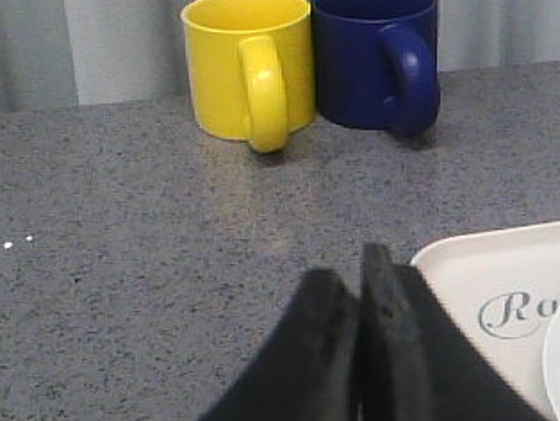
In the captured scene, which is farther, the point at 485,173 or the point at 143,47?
the point at 143,47

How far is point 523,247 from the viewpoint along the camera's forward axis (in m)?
0.46

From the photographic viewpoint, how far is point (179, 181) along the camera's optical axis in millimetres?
560

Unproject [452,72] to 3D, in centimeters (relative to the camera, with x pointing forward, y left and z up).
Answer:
(67.6, -13.6, 10.9)

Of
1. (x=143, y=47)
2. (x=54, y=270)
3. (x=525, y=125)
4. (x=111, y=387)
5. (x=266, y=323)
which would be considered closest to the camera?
(x=111, y=387)

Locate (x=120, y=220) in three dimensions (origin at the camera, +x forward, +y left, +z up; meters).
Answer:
(0.526, 0.093, -0.005)

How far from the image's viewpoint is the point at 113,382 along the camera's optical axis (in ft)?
1.34

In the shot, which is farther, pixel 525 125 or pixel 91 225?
pixel 525 125

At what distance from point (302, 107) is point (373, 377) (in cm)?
50.3

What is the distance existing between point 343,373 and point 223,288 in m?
0.37

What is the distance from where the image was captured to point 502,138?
57.7 cm

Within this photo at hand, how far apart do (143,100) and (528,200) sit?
309mm

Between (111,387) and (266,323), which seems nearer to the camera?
(111,387)

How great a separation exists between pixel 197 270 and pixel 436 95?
18.9 centimetres

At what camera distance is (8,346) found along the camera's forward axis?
43.7 centimetres

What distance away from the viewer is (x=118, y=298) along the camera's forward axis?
0.46 meters

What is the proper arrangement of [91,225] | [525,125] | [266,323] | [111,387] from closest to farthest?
[111,387], [266,323], [91,225], [525,125]

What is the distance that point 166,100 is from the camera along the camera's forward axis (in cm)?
66.8

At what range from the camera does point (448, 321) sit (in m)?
0.10

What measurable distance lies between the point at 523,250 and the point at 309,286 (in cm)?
37.0

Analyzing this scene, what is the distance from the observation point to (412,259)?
0.47m

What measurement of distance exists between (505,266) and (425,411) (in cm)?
38.6

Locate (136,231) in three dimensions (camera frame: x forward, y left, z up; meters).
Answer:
(0.516, 0.082, -0.011)
